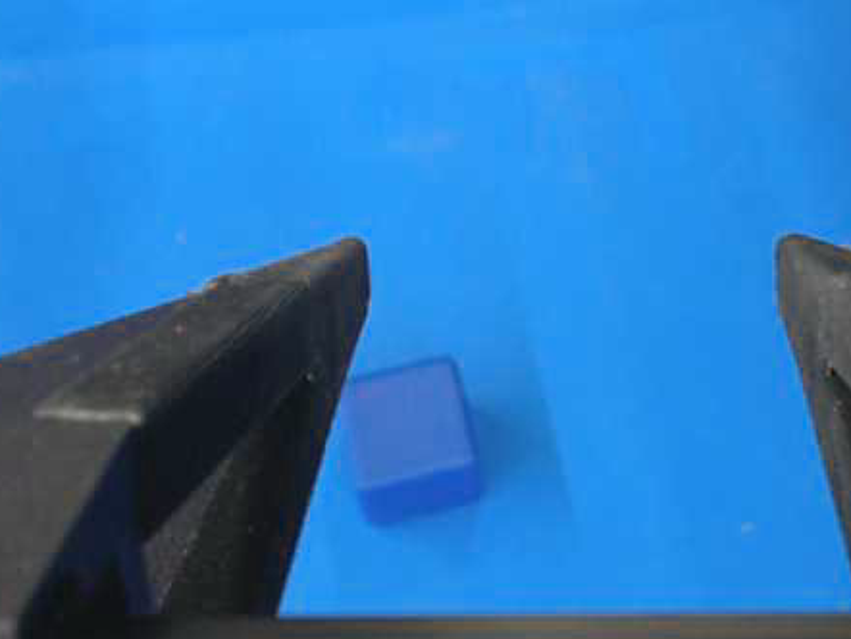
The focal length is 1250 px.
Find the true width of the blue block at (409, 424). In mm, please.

38

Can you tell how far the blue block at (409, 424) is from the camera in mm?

404

